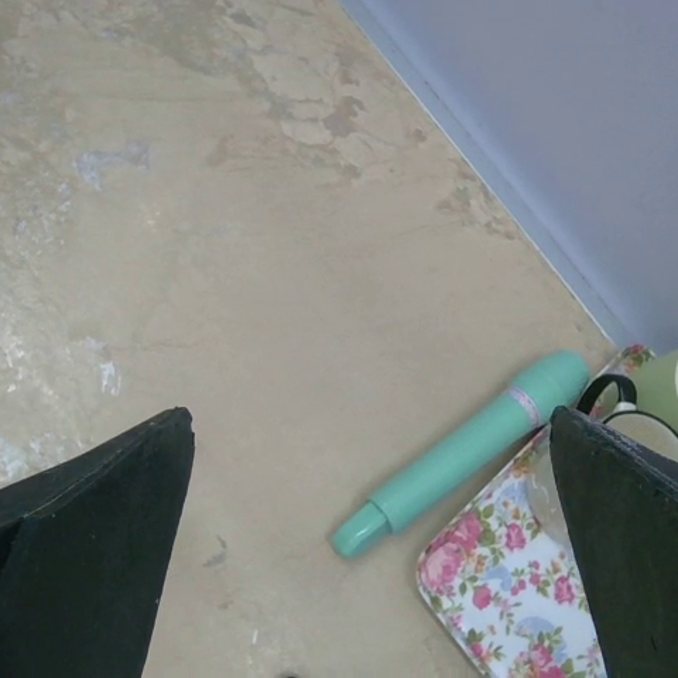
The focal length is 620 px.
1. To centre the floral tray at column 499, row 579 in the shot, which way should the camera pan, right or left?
right
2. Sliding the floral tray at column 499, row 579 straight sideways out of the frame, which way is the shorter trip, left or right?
right
